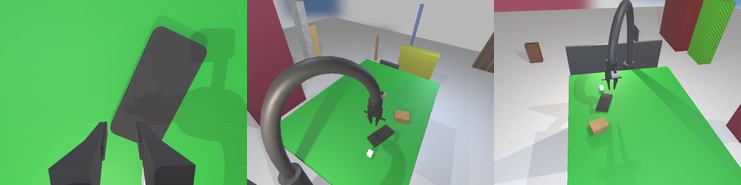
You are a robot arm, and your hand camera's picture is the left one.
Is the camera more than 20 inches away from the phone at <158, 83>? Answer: nope
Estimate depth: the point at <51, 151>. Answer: approx. 25.2 centimeters
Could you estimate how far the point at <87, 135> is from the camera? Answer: approx. 24.8 centimeters
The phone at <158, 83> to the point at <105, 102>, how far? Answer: approx. 7.3 centimeters
